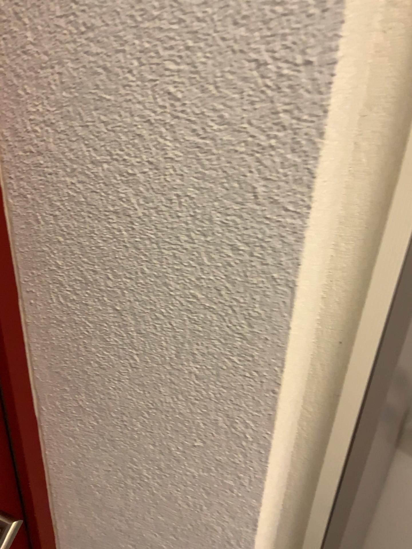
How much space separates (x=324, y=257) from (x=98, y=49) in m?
0.29

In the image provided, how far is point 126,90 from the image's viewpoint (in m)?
0.36

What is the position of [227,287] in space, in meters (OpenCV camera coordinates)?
(0.02, 0.02, 0.39)

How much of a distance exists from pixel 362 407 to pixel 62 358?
0.47 meters

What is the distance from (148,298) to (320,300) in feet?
1.26

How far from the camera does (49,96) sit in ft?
1.29

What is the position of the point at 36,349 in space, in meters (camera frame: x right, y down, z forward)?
(-0.20, 0.10, 0.54)

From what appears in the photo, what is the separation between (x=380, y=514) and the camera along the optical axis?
96 centimetres

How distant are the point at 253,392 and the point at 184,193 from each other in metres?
0.20

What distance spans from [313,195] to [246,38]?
0.12 meters

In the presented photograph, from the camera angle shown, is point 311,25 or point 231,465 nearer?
point 311,25

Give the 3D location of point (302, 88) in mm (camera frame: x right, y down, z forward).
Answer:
(65, -121, 307)

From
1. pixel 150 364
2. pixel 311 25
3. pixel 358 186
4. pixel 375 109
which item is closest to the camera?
pixel 311 25

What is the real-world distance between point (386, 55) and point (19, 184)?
45cm

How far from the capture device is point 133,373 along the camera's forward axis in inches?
19.2

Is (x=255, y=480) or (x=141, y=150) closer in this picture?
(x=141, y=150)

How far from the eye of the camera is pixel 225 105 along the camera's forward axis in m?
0.33

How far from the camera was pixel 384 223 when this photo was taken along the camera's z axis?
0.61 meters

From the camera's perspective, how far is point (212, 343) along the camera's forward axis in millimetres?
426

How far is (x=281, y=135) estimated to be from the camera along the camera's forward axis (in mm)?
323

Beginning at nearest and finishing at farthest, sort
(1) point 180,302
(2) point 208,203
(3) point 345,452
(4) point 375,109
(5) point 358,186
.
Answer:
(2) point 208,203 → (1) point 180,302 → (4) point 375,109 → (5) point 358,186 → (3) point 345,452

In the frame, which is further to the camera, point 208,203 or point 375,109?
point 375,109

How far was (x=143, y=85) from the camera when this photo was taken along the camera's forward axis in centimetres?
35
